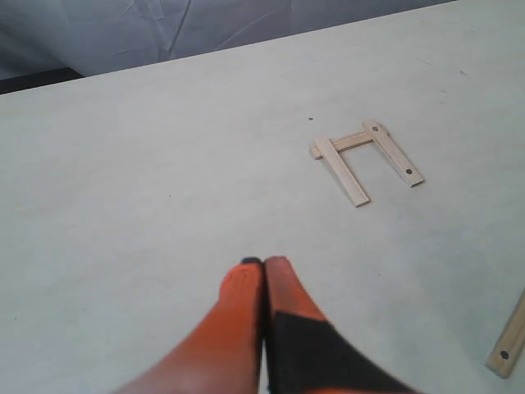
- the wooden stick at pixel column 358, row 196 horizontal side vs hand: Right.
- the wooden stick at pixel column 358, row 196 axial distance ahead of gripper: 346 millimeters.
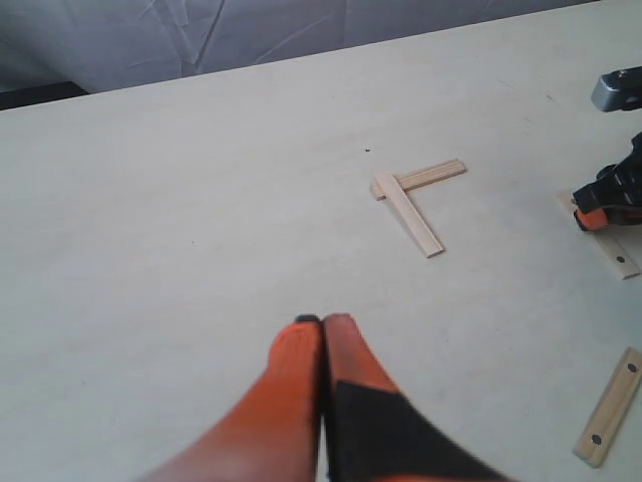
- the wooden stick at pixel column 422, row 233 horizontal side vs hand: Right.
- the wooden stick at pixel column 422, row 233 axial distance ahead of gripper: 359 millimeters.
